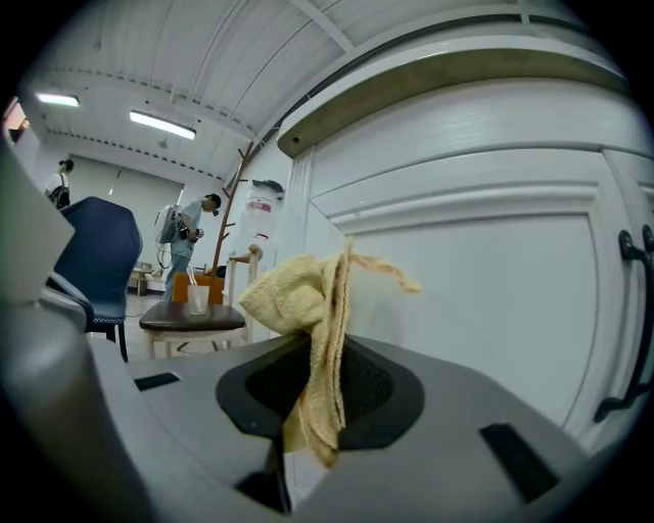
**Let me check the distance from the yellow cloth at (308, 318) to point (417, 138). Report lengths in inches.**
6.5 inches

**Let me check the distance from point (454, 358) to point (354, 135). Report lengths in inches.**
8.4 inches

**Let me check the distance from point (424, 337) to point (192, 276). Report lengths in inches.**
27.2 inches

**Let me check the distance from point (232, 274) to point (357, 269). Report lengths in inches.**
31.6 inches

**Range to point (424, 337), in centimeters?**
8.2 centimeters

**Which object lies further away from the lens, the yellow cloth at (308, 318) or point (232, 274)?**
point (232, 274)

